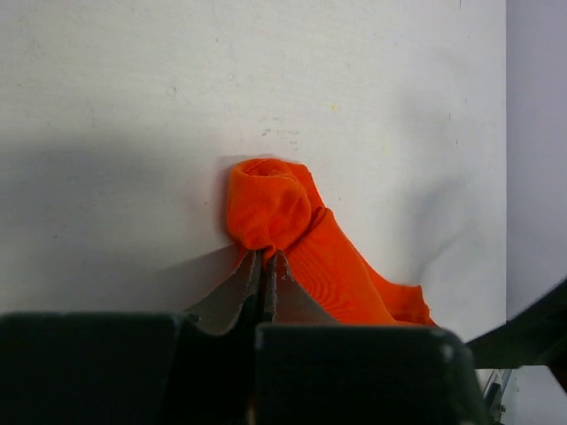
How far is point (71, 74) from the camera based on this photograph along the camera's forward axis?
0.11 metres

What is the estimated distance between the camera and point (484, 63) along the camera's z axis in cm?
45.7

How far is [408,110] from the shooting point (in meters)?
0.29

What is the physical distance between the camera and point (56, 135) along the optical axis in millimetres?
104

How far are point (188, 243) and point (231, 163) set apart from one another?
4.0 centimetres

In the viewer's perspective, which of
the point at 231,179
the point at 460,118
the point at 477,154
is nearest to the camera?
the point at 231,179

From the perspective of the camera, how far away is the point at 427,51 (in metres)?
0.31

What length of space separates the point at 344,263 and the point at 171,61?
122mm

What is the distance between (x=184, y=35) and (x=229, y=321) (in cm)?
11.4

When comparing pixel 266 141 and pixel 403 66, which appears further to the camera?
pixel 403 66

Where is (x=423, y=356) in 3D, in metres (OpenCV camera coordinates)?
(0.013, 0.013, 0.032)

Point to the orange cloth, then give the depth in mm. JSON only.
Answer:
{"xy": [270, 206], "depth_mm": 149}

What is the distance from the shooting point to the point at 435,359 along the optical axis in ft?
0.10

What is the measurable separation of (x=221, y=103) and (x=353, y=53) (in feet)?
0.39

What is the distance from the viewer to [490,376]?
53.4 cm

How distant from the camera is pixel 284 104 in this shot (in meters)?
0.18

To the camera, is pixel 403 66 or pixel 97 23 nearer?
pixel 97 23

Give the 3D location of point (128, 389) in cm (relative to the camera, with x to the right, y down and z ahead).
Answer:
(-1.3, 1.5, 3.0)
